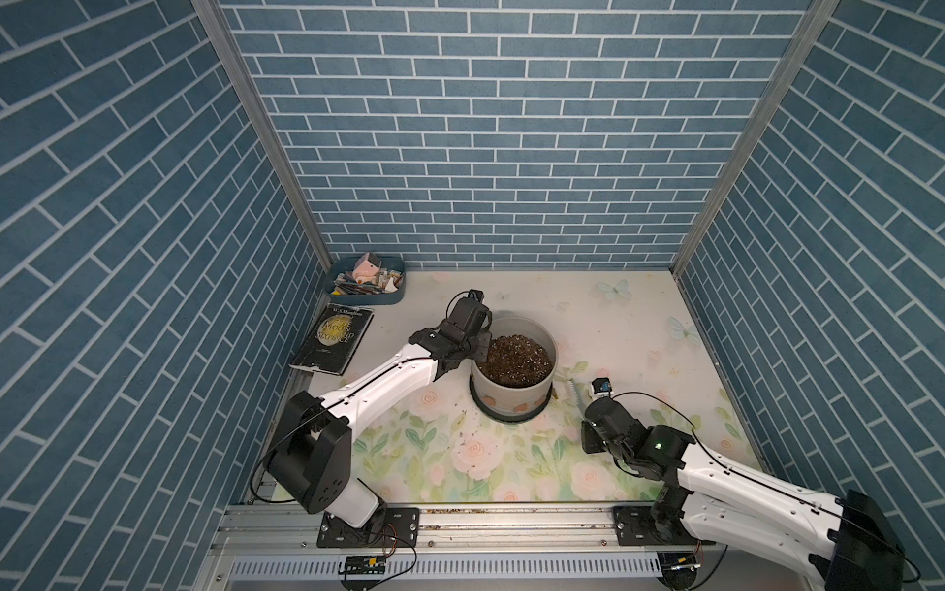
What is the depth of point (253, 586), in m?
0.980
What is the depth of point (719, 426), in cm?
90.1
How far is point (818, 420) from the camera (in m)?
0.737
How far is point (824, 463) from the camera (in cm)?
72.4
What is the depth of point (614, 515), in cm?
75.9
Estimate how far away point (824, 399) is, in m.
0.722
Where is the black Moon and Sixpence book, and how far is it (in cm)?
(330, 344), 101.8 cm
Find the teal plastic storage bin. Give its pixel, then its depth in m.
(389, 287), 1.116 m
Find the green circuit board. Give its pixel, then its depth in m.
(356, 565), 0.733 m
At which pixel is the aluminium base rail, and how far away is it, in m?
(455, 549), 0.731 m
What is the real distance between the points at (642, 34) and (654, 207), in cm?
46.5
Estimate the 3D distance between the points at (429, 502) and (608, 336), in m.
0.652
